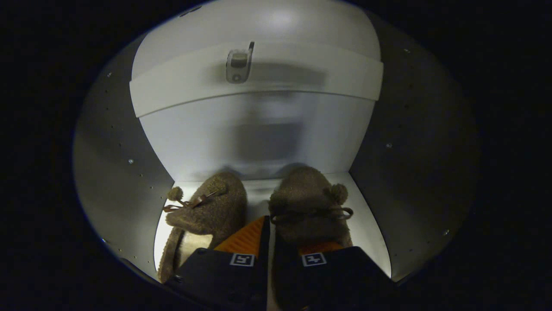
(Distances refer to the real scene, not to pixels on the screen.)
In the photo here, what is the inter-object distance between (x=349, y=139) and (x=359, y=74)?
112 millimetres

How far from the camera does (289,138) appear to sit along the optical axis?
18.2 centimetres

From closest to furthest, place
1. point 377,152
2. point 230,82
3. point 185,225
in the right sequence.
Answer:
point 185,225
point 230,82
point 377,152

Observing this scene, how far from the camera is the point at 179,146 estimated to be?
0.555 ft

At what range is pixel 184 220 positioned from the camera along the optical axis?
0.320 feet

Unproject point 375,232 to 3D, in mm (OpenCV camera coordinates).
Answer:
(144, 122, 147)

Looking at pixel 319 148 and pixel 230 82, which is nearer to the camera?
pixel 230 82

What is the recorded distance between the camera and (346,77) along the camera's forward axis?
0.124m

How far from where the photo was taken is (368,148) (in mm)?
185

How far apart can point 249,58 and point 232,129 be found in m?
0.099

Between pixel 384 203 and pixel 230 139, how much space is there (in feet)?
0.772

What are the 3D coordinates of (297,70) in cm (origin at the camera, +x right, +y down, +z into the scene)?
(1.9, -10.9, 11.9)

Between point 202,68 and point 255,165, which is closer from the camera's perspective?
point 202,68

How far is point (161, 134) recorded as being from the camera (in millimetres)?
148

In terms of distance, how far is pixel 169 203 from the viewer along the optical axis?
0.608 feet

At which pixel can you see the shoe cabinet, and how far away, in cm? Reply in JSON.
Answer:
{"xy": [259, 142], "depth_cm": 18.2}

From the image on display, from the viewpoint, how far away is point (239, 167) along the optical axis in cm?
21.2

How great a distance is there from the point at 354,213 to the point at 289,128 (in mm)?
171
